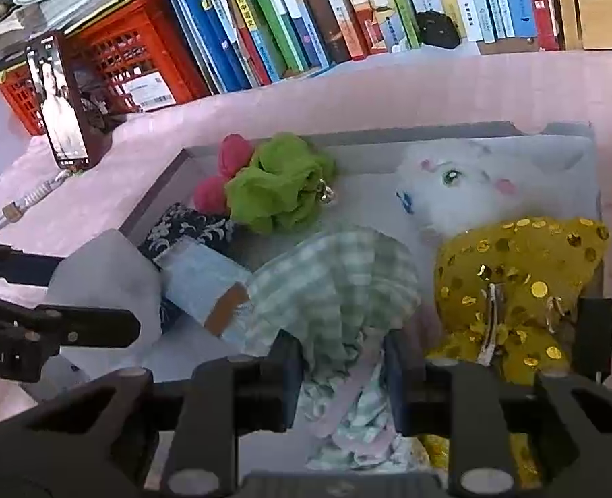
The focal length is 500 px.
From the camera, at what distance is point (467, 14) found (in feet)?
1.280

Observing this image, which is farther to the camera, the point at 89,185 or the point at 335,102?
the point at 89,185

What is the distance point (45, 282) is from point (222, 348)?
11.5 centimetres

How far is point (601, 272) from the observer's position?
0.583ft

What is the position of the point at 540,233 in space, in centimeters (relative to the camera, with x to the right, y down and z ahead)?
(9.1, -0.5, 18.0)

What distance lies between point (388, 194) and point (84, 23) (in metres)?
0.379

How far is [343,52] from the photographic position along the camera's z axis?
460 millimetres

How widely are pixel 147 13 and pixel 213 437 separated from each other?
1.526 feet

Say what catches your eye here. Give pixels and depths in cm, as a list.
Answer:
- gold sequin cloth (517,273): 17.9 cm
- green checked cloth (342,287): 13.3 cm

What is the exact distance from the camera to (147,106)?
0.538 meters

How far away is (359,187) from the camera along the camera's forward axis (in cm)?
30.5

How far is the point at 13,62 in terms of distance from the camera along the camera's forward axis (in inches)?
21.00

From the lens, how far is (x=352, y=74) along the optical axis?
43.1 centimetres

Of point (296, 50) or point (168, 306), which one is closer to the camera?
point (168, 306)

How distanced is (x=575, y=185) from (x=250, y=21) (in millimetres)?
350

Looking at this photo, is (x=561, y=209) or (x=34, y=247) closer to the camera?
(x=561, y=209)

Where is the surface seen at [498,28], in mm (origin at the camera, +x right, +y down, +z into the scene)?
(168, -194, 388)

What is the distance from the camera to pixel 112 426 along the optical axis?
7.0 cm
